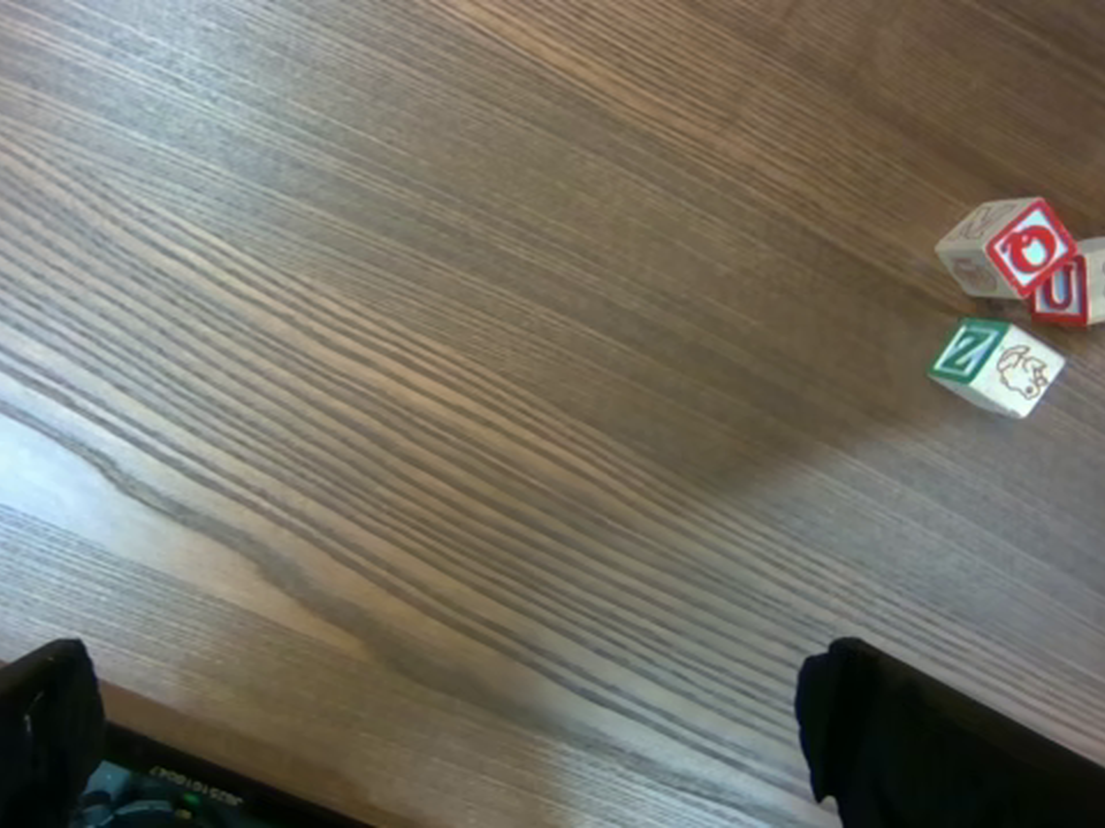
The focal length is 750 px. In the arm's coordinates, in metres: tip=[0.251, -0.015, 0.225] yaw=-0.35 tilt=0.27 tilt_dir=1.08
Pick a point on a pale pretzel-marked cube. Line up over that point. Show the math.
Pale pretzel-marked cube: pixel (995, 366)
Going straight down, the gripper lands at: (438, 391)
Error right in the image ≈ 0.230 m
Error up in the image ≈ 0.018 m
Image right, in the arm's axes = (cos(yaw), sin(yaw)) = (cos(-0.35), sin(-0.35)) = (0.939, -0.343)
Image up, in the arm's axes = (-sin(yaw), cos(yaw)) = (0.343, 0.939)
Move = error right × image right + error up × image up = 0.230 × (0.939, -0.343) + 0.018 × (0.343, 0.939) = (0.222, -0.062) m
New position = tip + move = (0.251, -0.015) + (0.222, -0.062) = (0.473, -0.077) m
Length of the move = √(0.222² + (-0.062)²) = 0.230 m
Lined up already (within 0.02 m)? 0.230 ≥ 0.02, so no
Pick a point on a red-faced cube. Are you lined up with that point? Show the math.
Red-faced cube: pixel (1004, 251)
Going straight down, the gripper lands at: (438, 391)
Error right in the image ≈ 0.226 m
Error up in the image ≈ 0.063 m
Image right, in the arm's axes = (cos(yaw), sin(yaw)) = (cos(-0.35), sin(-0.35)) = (0.939, -0.343)
Image up, in the arm's axes = (-sin(yaw), cos(yaw)) = (0.343, 0.939)
Move = error right × image right + error up × image up = 0.226 × (0.939, -0.343) + 0.063 × (0.343, 0.939) = (0.234, -0.018) m
New position = tip + move = (0.251, -0.015) + (0.234, -0.018) = (0.485, -0.033) m
Length of the move = √(0.234² + (-0.018)²) = 0.235 m
Lined up (within 0.02 m)? 0.235 ≥ 0.02, so no
